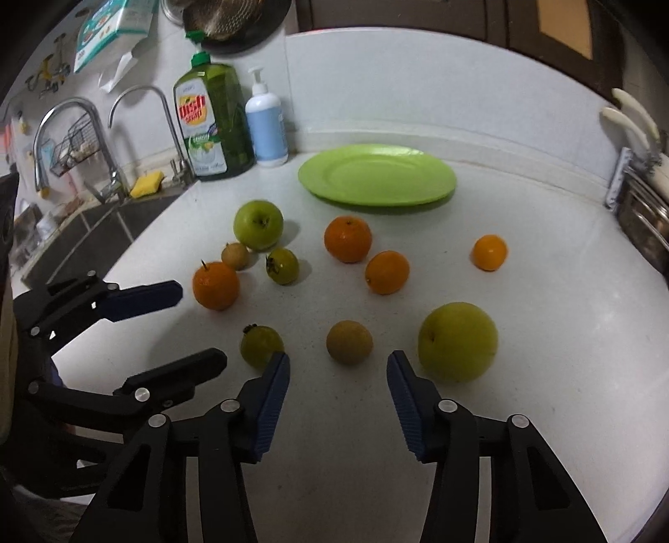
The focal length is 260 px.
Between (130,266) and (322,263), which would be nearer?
(322,263)

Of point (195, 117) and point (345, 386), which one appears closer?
point (345, 386)

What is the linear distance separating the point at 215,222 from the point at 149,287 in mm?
196

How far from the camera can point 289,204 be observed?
309 millimetres

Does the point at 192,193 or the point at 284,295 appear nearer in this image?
the point at 284,295

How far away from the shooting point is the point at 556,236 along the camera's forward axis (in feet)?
0.81

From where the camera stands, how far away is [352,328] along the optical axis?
0.513 feet

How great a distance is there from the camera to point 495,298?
0.628 ft

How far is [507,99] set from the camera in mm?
288

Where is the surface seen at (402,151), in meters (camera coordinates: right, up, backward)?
(0.107, 0.226, -0.380)

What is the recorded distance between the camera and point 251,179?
15.16 inches

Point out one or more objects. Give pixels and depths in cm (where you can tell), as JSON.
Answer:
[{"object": "worktop", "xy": [565, 334]}, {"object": "glossy green plastic plate", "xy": [376, 176], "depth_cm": 34.2}, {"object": "oranges", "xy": [348, 239], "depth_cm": 20.8}, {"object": "brown fruit", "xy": [349, 343], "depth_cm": 15.2}]

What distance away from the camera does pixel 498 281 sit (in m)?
0.20

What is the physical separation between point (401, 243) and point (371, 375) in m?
0.14

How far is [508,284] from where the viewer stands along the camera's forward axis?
0.657 ft

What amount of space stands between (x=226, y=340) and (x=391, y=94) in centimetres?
44.7

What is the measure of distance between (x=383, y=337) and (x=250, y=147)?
16.19 inches

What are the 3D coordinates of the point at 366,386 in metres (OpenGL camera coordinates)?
(0.018, -0.063, -0.153)
